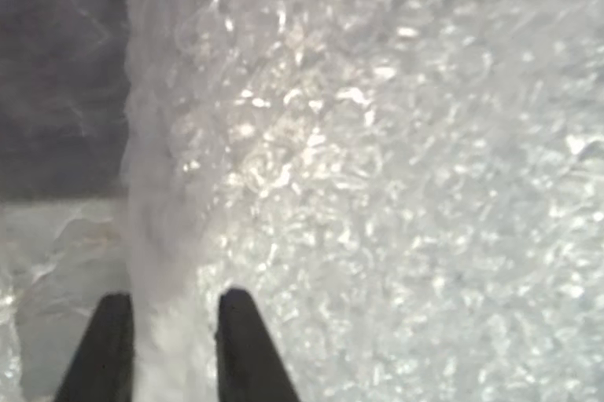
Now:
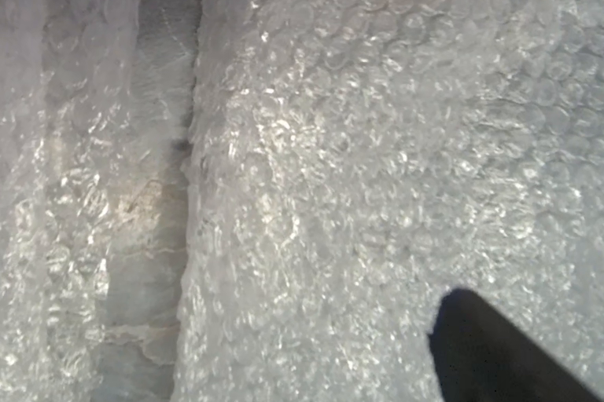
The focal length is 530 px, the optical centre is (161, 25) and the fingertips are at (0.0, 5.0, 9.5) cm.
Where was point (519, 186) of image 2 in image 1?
out of view
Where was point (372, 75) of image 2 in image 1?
[421, 55]
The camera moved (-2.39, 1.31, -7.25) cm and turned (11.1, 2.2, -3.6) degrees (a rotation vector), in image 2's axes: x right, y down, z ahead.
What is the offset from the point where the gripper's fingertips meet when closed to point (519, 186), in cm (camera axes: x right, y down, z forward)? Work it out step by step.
Same point in image 1: out of view, so can't triangulate
Depth ~ 19.8 cm
Right of the camera ~ 13.4 cm
Down from the camera ~ 5.7 cm
From the fingertips = (right, down, depth) - fingertips = (13.4, 5.7, 19.8) - (0.0, 5.0, 9.5) = (13.4, 0.7, 10.3) cm
Would the fingertips close on that exact spot? no
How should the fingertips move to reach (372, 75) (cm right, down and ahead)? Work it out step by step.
Same point in image 1: (421, 55)
Lens distortion: small
With the camera's turn undone = (421, 55) rotated by (-11.1, -2.2, 3.6) degrees = (399, 175)
Parallax in y = 175 - 75 = 100 px
Pixels from centre = 175 - 25 = 150 px
Depth = (focal length * move down - pixels from centre * move ahead) / parallax = (530 * 1.31 - 150 * (-7.25)) / 100 = (694.3 - (-1087.5)) / 100 = 1781.8 / 100 = 17.8 cm
Right of the camera = (x - centre x) * depth / focal length = (372 - 161) * 17.8 / 530 = 7.1 cm
Down from the camera = (y - centre y) * depth / focal length = (75 - 25) * 17.8 / 530 = 1.7 cm
From the fingertips = (right, down, depth) - fingertips = (7.1, 1.7, 17.8) - (0.0, 5.0, 9.5) = (7.1, -3.3, 8.3) cm
Would the fingertips close on that exact spot? no
